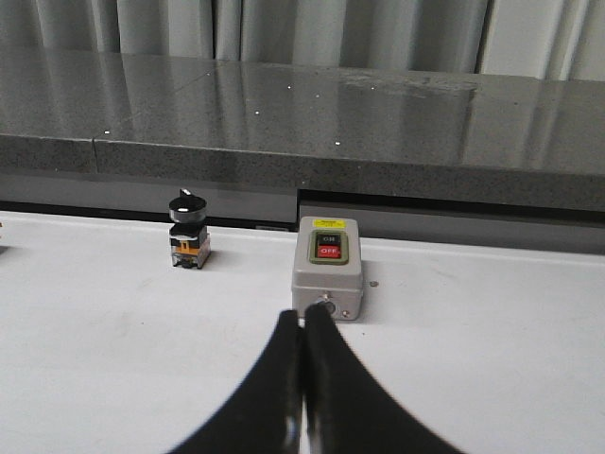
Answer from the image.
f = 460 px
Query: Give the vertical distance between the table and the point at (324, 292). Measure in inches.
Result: approx. 1.3 in
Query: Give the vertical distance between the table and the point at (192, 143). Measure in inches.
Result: approx. 3.7 in
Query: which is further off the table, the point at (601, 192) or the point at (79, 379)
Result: the point at (601, 192)
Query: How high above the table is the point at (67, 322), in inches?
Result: approx. 0.0 in
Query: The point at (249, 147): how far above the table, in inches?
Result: approx. 3.7 in
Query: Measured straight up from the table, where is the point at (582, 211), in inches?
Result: approx. 1.9 in
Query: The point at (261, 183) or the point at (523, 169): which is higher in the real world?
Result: the point at (523, 169)
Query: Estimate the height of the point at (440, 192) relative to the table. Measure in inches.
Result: approx. 2.6 in
